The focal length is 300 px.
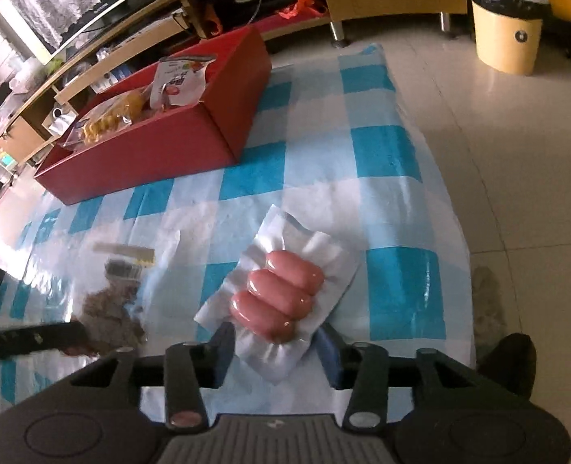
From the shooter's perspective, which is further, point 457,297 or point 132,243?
point 132,243

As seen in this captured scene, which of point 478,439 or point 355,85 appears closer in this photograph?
point 478,439

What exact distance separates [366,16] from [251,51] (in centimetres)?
68.2

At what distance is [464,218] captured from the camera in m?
0.450

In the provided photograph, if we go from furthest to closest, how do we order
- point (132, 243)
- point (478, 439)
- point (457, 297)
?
point (132, 243) > point (457, 297) > point (478, 439)

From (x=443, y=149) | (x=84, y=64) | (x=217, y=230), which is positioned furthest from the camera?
(x=84, y=64)

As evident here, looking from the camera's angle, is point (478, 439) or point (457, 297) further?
point (457, 297)

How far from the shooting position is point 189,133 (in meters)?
0.226

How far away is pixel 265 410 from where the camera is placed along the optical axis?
0.475ft

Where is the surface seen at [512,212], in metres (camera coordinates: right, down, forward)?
(0.400, -0.044, 0.425)

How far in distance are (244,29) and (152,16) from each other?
79.6 cm

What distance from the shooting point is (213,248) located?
214 millimetres

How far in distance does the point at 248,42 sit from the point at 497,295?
0.469m

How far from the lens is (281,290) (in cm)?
15.4

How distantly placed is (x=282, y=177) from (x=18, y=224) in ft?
5.696

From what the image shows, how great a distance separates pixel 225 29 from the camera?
0.813 metres

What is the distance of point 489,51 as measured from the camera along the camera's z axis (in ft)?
2.007

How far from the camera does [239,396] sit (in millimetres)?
154

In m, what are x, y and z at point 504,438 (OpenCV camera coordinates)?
(0.045, 0.040, 0.038)

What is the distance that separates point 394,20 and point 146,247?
121.2 centimetres

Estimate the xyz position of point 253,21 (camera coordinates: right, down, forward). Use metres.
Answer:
(-0.093, -0.675, 0.796)

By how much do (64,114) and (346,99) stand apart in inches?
56.52

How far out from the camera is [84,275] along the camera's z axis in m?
0.252
